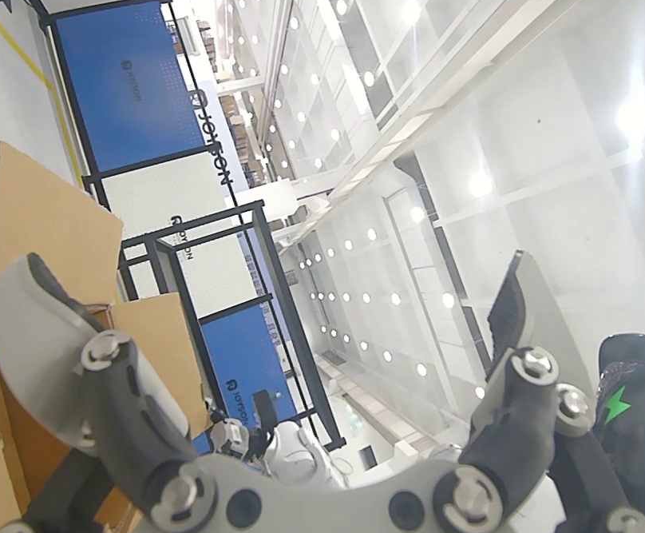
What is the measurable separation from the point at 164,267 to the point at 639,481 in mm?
1187

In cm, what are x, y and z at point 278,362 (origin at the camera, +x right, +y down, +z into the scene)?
(-38.6, 83.3, 340.7)

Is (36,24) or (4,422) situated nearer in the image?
(4,422)

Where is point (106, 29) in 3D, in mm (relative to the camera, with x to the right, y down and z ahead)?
(-1861, -2024, 3086)

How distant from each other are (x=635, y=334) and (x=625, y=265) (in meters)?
4.683

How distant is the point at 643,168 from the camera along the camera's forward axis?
3.974 metres

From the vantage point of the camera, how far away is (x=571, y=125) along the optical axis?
14.540 feet

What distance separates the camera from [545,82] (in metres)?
4.628

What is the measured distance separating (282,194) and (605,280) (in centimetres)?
455.4

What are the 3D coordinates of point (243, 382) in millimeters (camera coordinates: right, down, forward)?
(-667, 979, 3318)

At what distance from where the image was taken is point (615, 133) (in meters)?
4.101

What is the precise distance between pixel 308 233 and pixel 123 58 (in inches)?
173.05

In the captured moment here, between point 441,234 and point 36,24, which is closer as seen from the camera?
point 36,24

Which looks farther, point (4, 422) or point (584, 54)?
point (584, 54)

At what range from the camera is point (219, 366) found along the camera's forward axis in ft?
10.740

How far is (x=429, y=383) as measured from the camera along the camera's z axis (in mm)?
6619

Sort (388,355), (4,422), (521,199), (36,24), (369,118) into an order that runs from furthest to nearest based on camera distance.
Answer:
(388,355) → (369,118) → (521,199) → (36,24) → (4,422)

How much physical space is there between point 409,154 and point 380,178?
0.647 meters

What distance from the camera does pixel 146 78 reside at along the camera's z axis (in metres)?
3.185

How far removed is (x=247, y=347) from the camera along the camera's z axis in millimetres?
3349

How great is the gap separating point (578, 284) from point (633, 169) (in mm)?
1447

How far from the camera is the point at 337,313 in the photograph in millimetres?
7184

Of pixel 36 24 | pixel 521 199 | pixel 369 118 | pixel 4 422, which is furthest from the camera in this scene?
pixel 369 118
